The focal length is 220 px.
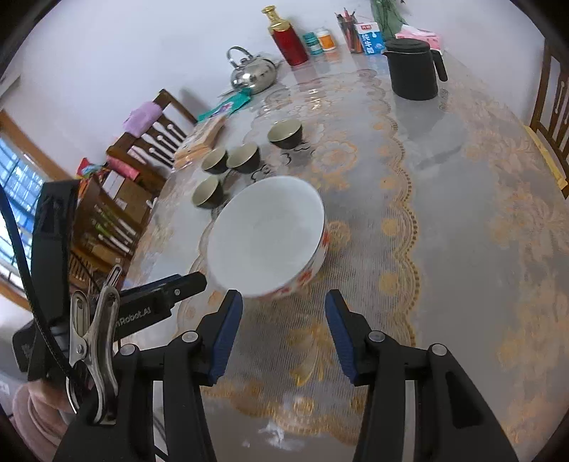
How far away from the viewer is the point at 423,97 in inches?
10.46

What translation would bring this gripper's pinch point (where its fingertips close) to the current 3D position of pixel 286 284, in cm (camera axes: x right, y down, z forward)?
(-0.1, -0.2, 3.2)

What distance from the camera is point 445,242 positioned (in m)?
0.174

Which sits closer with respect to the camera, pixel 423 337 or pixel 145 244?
pixel 423 337

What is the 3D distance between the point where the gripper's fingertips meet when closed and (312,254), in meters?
0.044

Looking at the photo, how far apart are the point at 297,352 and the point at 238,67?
697 mm

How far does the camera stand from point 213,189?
1.061ft

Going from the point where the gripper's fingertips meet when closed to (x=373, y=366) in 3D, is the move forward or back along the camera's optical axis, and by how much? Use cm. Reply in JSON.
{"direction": "back", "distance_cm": 7.0}

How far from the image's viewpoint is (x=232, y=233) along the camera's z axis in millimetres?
234

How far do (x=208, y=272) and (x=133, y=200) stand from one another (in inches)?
63.72

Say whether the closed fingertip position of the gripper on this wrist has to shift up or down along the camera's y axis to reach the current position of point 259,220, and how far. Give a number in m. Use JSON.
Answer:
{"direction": "up", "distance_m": 0.056}

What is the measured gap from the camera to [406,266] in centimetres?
18.4

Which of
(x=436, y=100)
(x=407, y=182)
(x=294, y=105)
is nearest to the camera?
(x=407, y=182)

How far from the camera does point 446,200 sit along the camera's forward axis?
190mm

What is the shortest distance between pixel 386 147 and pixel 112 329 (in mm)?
338

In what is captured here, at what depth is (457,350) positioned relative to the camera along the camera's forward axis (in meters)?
0.126

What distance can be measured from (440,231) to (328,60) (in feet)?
2.104

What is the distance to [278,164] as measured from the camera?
0.335 meters

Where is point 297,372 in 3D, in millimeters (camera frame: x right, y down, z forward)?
(11, 128, 180)

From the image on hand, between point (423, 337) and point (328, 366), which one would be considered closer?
point (423, 337)

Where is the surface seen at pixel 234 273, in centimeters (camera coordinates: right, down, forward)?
(-4.8, 3.3, 19.8)

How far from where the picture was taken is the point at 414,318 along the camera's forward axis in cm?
15.9

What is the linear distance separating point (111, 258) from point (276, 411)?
2.719 feet

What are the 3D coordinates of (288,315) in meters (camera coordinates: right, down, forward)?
(0.002, 0.078, 0.214)

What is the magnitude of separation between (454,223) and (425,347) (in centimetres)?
12.6

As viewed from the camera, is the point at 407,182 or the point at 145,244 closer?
the point at 407,182

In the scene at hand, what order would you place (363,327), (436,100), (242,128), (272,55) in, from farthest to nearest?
(272,55)
(242,128)
(436,100)
(363,327)
